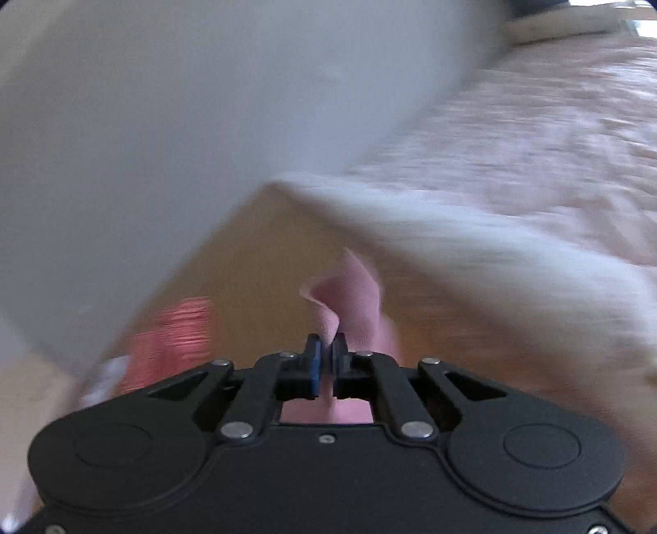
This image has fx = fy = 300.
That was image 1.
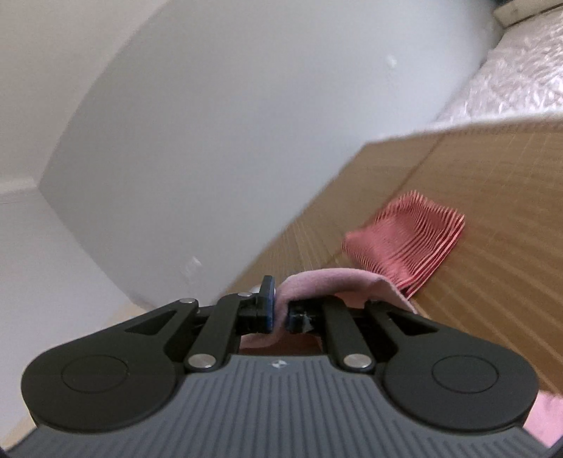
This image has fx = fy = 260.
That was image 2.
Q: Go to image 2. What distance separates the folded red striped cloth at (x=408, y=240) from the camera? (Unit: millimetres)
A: 497 millimetres.
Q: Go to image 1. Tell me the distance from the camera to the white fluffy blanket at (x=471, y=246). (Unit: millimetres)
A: 251 millimetres.
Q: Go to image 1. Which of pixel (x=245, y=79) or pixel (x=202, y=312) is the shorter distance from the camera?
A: Pixel (x=202, y=312).
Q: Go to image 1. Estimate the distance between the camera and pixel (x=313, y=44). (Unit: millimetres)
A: 1430 millimetres.
